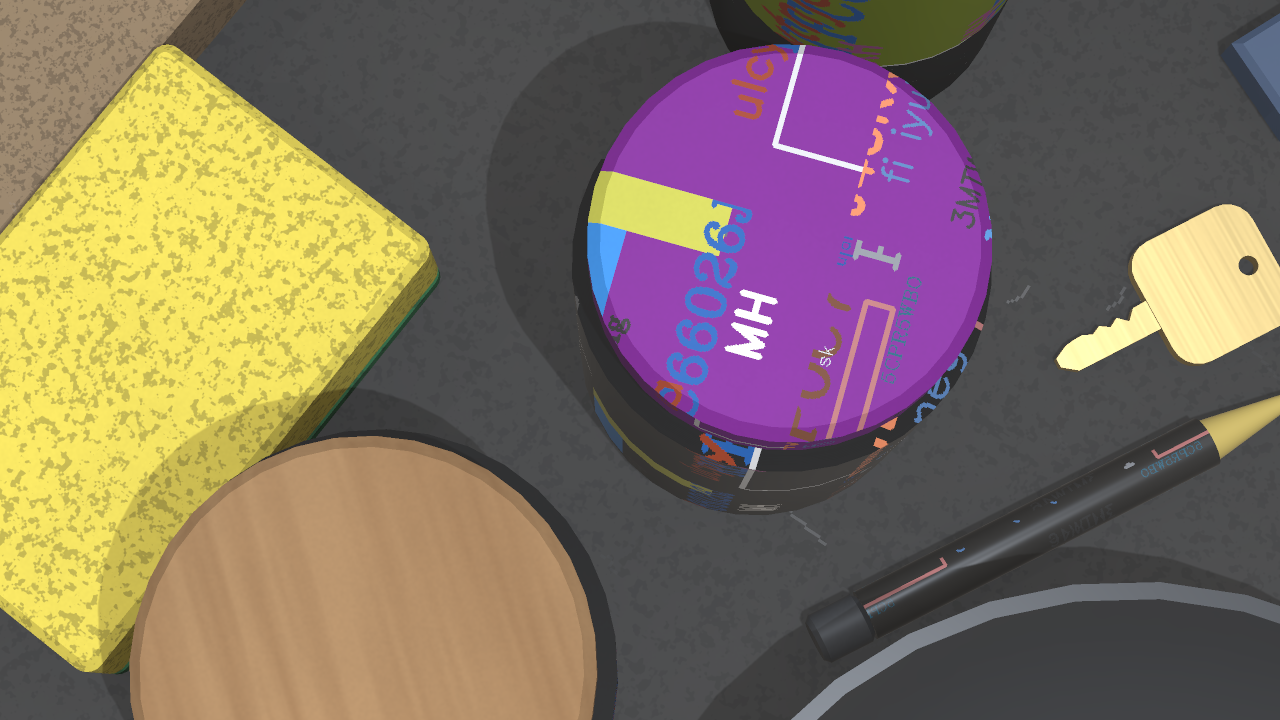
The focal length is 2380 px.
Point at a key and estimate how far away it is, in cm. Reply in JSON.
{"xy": [1193, 293], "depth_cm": 47.4}
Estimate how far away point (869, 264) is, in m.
0.36
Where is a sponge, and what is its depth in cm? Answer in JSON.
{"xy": [173, 338], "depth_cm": 44.4}
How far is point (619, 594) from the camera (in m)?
0.47
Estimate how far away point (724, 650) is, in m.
0.47
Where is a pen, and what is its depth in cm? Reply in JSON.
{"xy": [1033, 530], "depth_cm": 46.0}
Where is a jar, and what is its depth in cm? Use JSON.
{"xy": [777, 276], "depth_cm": 36.5}
